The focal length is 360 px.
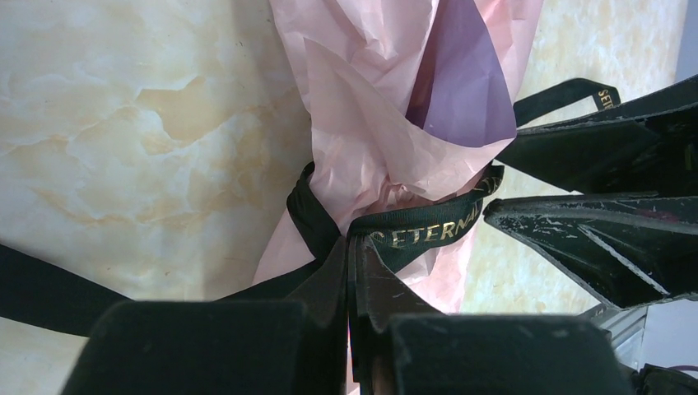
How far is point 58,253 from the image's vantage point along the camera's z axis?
152mm

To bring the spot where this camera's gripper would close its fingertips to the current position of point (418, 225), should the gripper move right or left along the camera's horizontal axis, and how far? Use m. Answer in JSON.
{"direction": "right", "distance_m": 0.027}

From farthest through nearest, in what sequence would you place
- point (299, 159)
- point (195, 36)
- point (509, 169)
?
1. point (509, 169)
2. point (299, 159)
3. point (195, 36)

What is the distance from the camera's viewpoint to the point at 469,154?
140 millimetres

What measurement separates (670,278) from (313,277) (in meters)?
0.153

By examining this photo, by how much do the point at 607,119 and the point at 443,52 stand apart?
8.6 centimetres

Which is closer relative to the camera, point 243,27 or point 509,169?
point 243,27

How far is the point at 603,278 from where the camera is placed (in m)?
0.164

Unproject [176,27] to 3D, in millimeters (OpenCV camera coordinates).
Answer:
(-84, -80, 166)

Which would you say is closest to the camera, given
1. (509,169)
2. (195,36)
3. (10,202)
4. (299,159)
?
(10,202)

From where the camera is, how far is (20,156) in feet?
0.462

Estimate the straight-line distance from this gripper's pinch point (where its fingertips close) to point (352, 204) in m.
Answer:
0.017

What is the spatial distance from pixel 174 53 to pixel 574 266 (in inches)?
8.39

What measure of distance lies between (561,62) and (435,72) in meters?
0.316

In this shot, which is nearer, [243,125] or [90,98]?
[90,98]

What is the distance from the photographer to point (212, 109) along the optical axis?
0.593 feet

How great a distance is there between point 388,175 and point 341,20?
0.069 meters

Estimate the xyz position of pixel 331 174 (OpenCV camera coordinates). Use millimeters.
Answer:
(-10, -10, 157)

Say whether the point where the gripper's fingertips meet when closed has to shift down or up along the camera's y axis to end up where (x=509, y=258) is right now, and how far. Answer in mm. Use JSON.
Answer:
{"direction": "down", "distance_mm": 45}

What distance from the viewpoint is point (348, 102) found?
5.79 inches

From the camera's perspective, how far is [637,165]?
0.174 metres

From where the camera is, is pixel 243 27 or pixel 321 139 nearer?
pixel 321 139

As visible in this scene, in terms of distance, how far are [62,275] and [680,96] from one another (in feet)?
0.919

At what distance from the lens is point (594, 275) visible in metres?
0.164

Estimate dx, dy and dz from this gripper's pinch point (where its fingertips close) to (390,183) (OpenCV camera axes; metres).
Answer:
(0.015, -0.025, 0.005)

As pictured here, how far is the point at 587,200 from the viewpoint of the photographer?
0.469 ft

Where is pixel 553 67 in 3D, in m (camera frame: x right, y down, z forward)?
(0.208, -0.136, 0.369)
